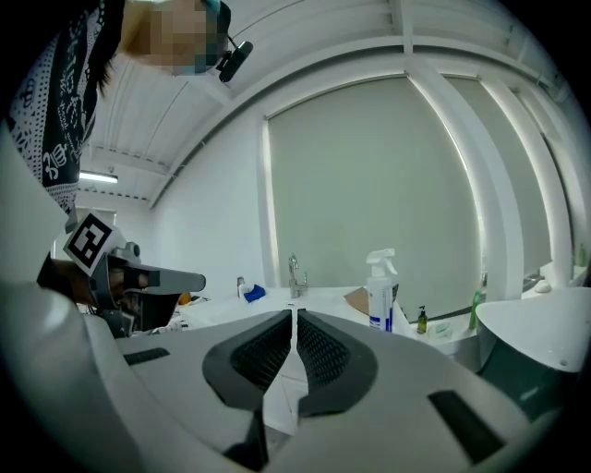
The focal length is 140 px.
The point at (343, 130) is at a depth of 90.0 centimeters.
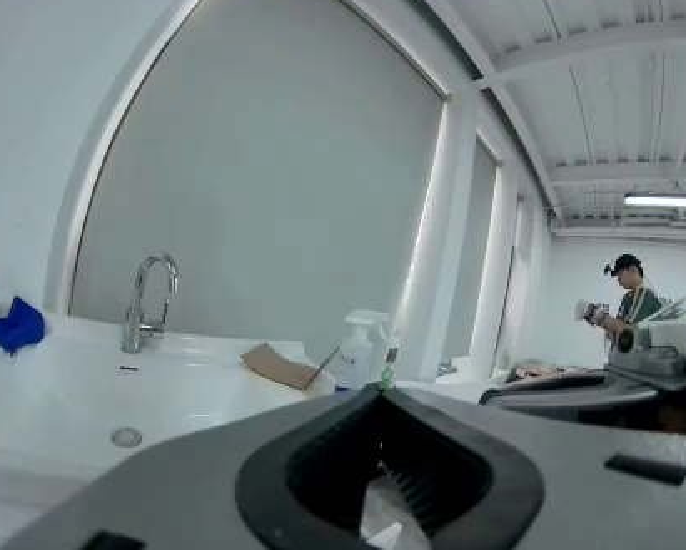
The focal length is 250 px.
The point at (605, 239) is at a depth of 250.4 centimeters.
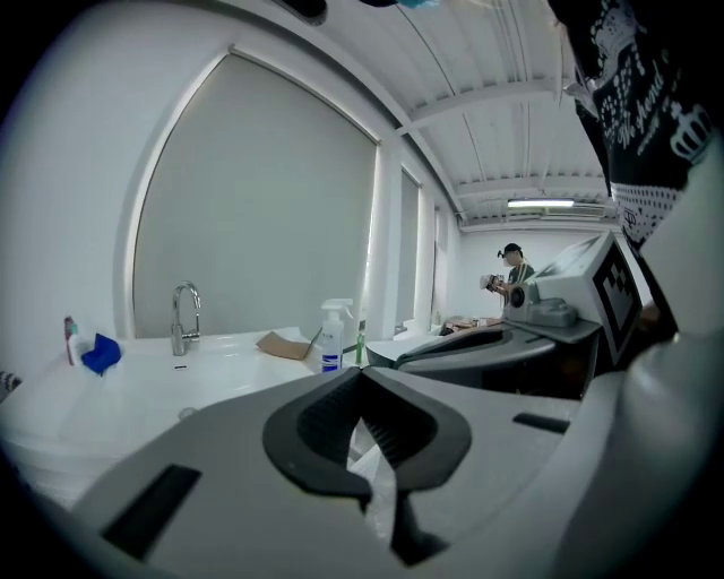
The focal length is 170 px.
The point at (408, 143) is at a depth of 170.1 centimeters.
